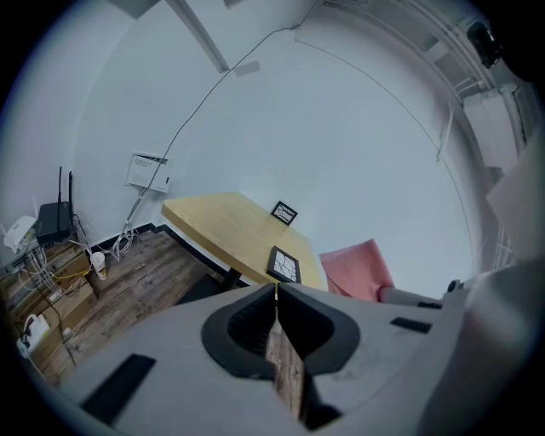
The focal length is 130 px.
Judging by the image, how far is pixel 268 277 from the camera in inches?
12.21

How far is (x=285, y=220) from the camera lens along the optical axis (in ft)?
2.819

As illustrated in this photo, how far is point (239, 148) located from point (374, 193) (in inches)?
38.57

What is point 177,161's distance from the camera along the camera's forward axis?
82.2 centimetres

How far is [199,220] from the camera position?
0.340 m

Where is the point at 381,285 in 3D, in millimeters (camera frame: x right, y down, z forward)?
(157, 98, 140)

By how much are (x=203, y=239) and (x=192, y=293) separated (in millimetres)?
736

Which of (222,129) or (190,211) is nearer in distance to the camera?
(190,211)

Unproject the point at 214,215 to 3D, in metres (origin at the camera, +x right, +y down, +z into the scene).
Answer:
(-0.199, -0.006, 0.408)

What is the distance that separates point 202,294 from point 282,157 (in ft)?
3.538

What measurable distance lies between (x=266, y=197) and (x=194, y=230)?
59.6 centimetres

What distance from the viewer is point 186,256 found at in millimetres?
961

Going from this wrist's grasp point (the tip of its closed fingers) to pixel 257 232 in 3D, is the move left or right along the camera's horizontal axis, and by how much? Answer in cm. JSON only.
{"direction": "left", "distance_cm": 7.0}

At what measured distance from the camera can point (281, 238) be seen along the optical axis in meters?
0.589

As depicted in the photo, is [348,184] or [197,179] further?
[197,179]

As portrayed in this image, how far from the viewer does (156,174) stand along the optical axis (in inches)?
24.99

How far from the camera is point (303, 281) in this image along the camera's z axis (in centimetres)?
38.2

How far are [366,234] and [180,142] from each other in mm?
1559

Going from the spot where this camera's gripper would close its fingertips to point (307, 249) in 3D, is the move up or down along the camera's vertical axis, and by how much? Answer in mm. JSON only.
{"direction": "down", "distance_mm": 122}

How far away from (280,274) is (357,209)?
0.760 metres

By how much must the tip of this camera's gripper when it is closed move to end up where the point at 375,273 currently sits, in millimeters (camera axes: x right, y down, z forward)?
(141, 29, 41)

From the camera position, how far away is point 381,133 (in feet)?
2.145

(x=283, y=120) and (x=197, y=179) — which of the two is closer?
(x=283, y=120)

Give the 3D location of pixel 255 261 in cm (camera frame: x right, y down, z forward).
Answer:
(-4.8, 12.0, 33.7)

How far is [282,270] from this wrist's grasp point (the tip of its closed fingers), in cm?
26.6
